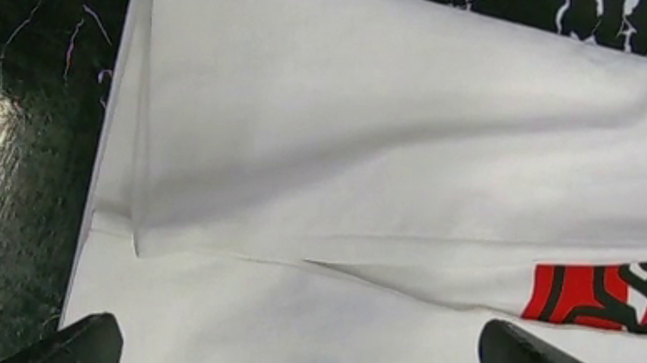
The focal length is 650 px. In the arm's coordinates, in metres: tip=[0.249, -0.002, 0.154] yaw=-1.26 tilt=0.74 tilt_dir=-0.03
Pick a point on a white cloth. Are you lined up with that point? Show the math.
White cloth: pixel (310, 122)
Where the gripper would land if lowered straight down: (214, 246)
Offset right in the image ≈ 0.046 m
Offset up in the image ≈ 0.050 m
Image right, in the arm's axes = (cos(yaw), sin(yaw)) = (cos(-1.26), sin(-1.26)) = (0.306, -0.952)
Image up, in the arm's axes = (-sin(yaw), cos(yaw)) = (0.952, 0.306)
Move = offset right × image right + offset up × image up = 0.046 × (0.306, -0.952) + 0.050 × (0.952, 0.306) = (0.062, -0.028) m
Goal = tip + move = (0.249, -0.002) + (0.062, -0.028) = (0.311, -0.030) m
Length of the move = √(0.062² + (-0.028)²) = 0.068 m
Lined up (within 0.02 m)? 0.068 ≥ 0.02, so no
